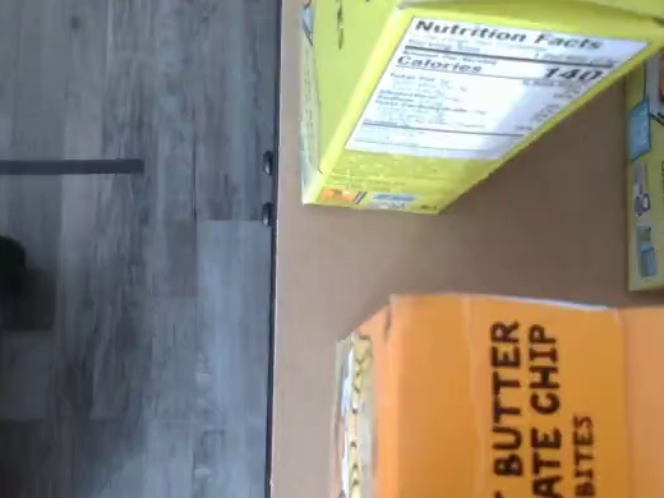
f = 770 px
Estimate how far from the lens the surface at 106,33 is. Report lengths in centimetres. Number only.
103.1
What is the distance between the surface at 273,109 and the surface at 144,15, measured point to point? Report lengths in centimetres. Number only.
21.5
Do you think the surface at 602,129 or the surface at 273,109 is closer to the camera?
surface at 602,129
Tell me the distance from the viewpoint to the surface at 144,15. Report lengths in centimetres. Number only.
103.9
